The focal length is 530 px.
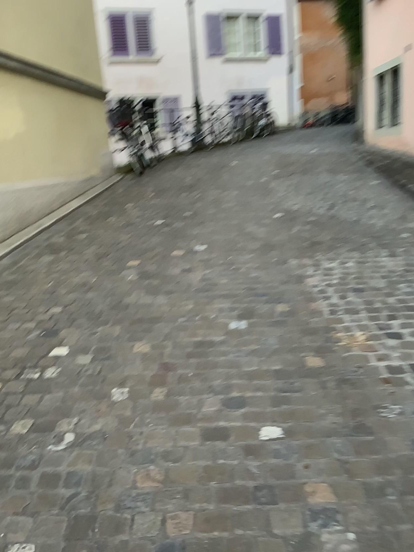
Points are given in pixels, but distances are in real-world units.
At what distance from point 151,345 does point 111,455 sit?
85cm

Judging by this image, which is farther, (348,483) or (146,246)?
(146,246)

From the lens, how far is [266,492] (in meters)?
1.72

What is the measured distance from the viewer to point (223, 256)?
160 inches

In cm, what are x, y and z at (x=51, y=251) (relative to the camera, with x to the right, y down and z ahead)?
(-130, -21, 443)

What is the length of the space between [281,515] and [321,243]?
114 inches

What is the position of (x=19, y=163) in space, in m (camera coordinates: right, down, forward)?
(-1.75, -1.05, 4.90)

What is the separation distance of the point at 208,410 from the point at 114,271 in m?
1.92

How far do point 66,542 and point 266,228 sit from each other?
3.53 meters

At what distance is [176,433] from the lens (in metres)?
2.04

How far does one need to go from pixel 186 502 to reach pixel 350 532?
0.50 metres

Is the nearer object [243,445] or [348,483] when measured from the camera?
[348,483]

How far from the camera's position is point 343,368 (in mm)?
2421

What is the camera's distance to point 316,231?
15.1 feet

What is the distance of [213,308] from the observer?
3143 mm

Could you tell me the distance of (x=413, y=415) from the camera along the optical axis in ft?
6.76

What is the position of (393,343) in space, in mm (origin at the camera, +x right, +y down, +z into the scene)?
(906, 328, 2601)

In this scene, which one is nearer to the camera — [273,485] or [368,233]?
[273,485]

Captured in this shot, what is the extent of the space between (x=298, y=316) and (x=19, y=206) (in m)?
3.00

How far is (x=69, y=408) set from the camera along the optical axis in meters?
2.24

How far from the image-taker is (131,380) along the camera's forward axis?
2.42 meters

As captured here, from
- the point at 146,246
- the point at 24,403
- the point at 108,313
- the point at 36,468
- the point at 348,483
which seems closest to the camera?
the point at 348,483

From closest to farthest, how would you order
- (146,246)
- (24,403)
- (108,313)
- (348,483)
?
(348,483) < (24,403) < (108,313) < (146,246)
